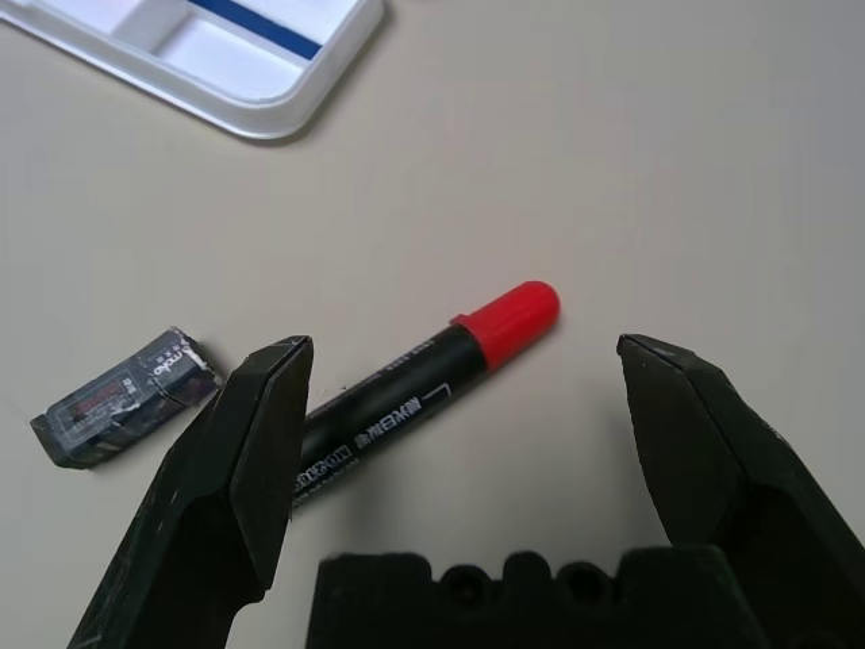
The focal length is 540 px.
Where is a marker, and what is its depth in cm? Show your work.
Position in the image: (419, 387)
Opposite edges: (397, 359), (434, 414)
Apparent size = √((434 − 397)² + (414 − 359)²) = 66 px
Real size ≈ 1.9 cm
Depth = focal length × real size / apparent size = 540 × 1.9 / 66 = 15.5 cm
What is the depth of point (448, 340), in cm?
15.8
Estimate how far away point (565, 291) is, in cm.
18.0
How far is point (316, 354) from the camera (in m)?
0.165
